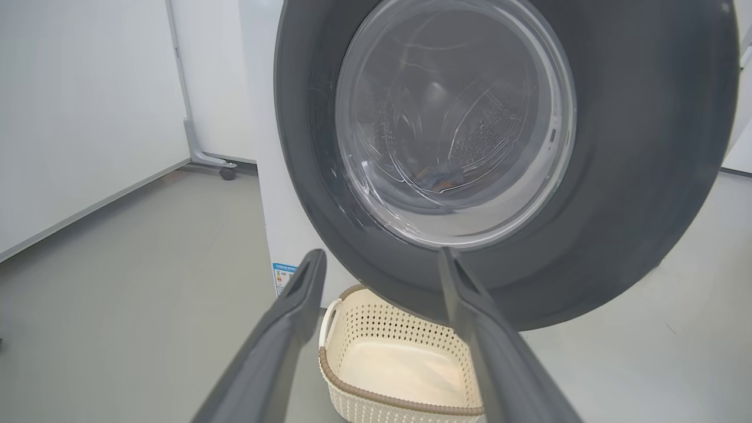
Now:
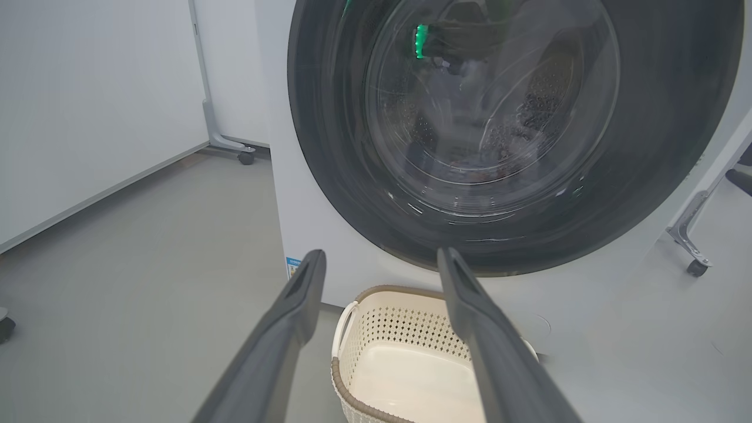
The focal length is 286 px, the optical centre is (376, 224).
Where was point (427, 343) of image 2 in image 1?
[408, 337]
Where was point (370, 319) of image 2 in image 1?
[354, 317]
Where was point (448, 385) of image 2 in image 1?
[429, 375]
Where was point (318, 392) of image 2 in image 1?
[307, 389]
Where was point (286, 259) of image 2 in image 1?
[273, 265]
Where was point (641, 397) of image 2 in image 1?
[609, 379]
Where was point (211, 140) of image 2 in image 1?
[193, 156]
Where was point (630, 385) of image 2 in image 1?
[597, 369]
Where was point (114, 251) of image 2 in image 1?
[100, 265]
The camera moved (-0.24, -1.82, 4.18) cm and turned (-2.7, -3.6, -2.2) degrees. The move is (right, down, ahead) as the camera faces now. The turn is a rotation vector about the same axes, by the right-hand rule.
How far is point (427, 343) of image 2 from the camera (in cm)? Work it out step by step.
In image 1: (408, 337)
Lens distortion: small
Without the rotation = (408, 337) rotated by (2.7, 3.6, 2.2) degrees = (422, 324)
Disparity in y = 324 - 343 = -19 px
Pixels from centre = 324 - 224 = 100 px
Depth = (focal length · move down - pixels from centre · move ahead) / disparity = (286 · (-1.82) - 100 · 4.18) / (-19) = (-520.52 - 418) / (-19) = -938.52 / (-19) = 49.4 cm
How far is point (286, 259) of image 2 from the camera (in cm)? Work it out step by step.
In image 1: (273, 265)
Lens distortion: small
Without the rotation = (273, 265) rotated by (2.7, 3.6, 2.2) degrees = (292, 247)
Disparity in y = 247 - 259 = -12 px
Pixels from centre = 247 - 224 = 23 px
Depth = (focal length · move down - pixels from centre · move ahead) / disparity = (286 · (-1.82) - 23 · 4.18) / (-12) = (-520.52 - 96.14) / (-12) = -616.66 / (-12) = 51.4 cm
